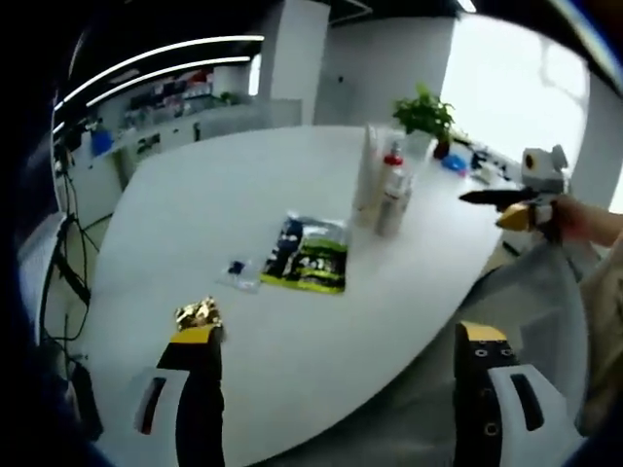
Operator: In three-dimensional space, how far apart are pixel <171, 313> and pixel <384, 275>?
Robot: approx. 30.6 cm
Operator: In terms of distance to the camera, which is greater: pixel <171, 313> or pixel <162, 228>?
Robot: pixel <162, 228>
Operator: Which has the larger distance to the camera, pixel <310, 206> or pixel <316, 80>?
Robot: pixel <316, 80>
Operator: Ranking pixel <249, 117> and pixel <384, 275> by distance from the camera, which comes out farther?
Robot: pixel <249, 117>
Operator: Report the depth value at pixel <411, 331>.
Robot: approx. 22.9 cm
